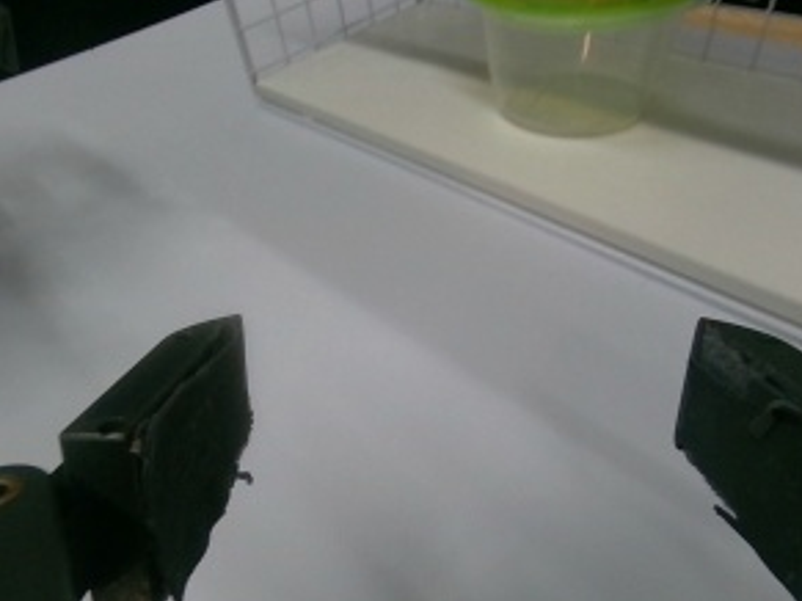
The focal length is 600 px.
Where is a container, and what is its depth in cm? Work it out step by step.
Position in the image: (574, 45)
Edge pixels: (489, 67), (654, 67)
Apparent size = 654 - 489 = 165 px
Physical size ≈ 7.3 cm
Distance from the camera = focal length · physical size / apparent size = 600 · 7.3 / 165 = 26.5 cm
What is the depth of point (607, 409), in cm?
19.5
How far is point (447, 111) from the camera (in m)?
0.32
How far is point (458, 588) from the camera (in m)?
0.16
